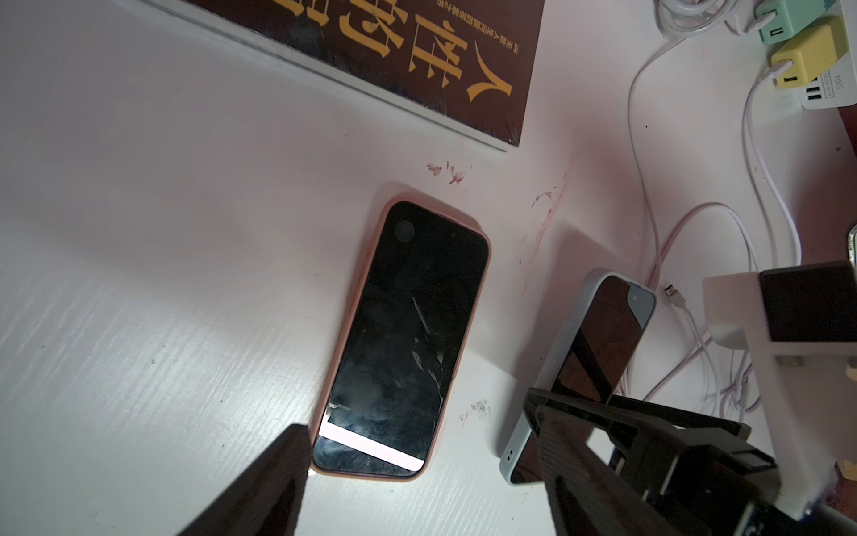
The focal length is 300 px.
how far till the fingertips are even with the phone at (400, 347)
About 3.1 in.
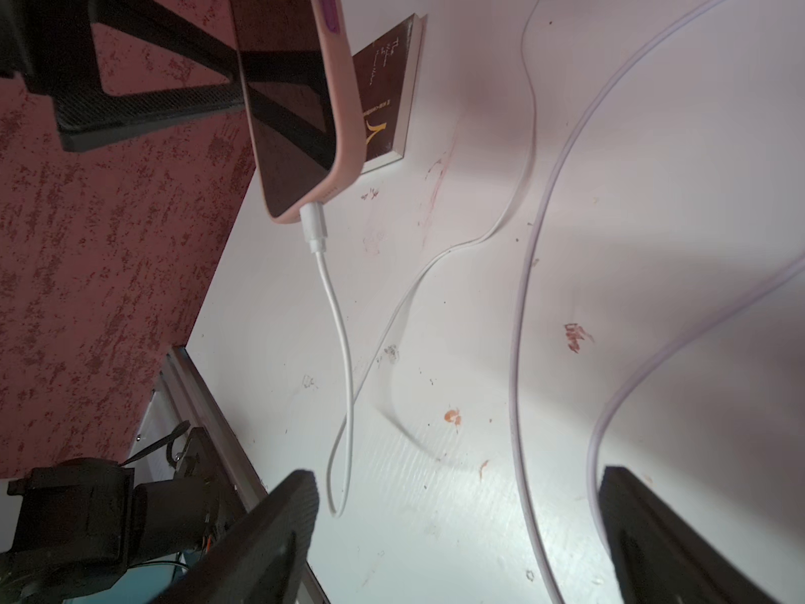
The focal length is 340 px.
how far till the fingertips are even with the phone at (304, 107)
About 3.1 in.
